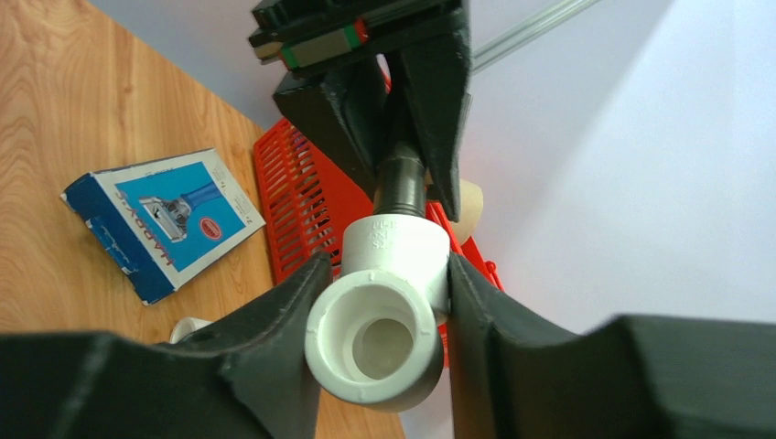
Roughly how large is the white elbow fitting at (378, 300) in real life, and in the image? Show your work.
True span ≈ 5.5 cm
Endpoints: (369, 406), (387, 214)
Span in the image = sqrt((387 - 369)^2 + (406 - 214)^2) = 193 px
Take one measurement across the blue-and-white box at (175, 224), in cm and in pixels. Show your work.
True span ≈ 11.1 cm
Endpoints: (132, 165), (206, 266)
Span in the image = sqrt((206 - 132)^2 + (266 - 165)^2) = 125 px
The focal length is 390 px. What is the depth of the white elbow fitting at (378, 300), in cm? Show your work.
Distance from the camera = focal length * true span / span in the image = 390 * 5.5 / 193 = 11.1 cm
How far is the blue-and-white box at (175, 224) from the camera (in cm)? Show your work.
Distance from the camera = focal length * true span / span in the image = 390 * 11.1 / 125 = 34.6 cm
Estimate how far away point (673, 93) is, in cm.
66.3
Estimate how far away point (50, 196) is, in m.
0.30
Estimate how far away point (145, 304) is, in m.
0.33
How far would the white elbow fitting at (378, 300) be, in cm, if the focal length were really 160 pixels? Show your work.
Distance from the camera = focal length * true span / span in the image = 160 * 5.5 / 193 = 4.6 cm
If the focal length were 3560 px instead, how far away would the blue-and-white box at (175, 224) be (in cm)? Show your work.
Distance from the camera = focal length * true span / span in the image = 3560 * 11.1 / 125 = 316.1 cm
